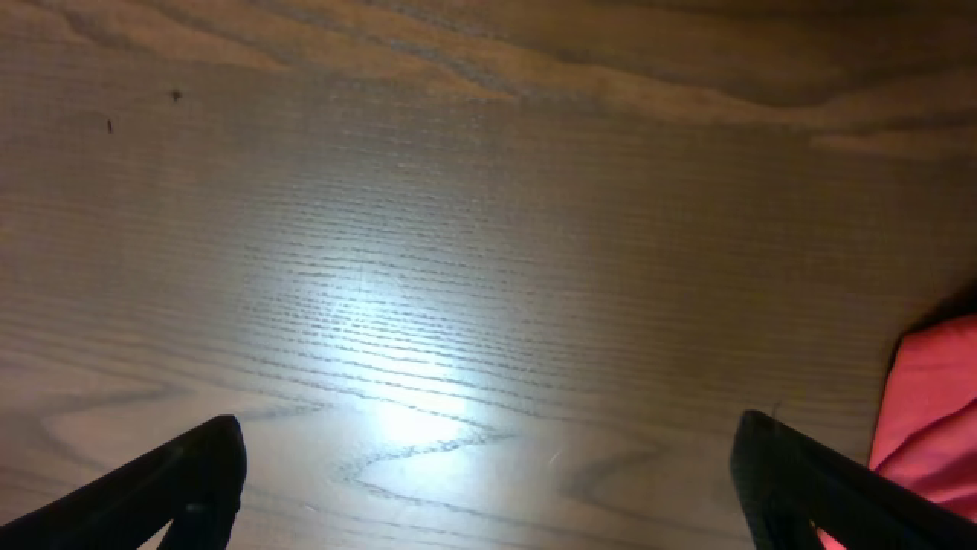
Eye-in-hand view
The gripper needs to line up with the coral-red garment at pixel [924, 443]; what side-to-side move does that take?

Right 24.2 centimeters

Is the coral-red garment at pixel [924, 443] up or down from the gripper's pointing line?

Down

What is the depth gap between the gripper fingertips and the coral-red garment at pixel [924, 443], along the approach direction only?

13.8 centimeters

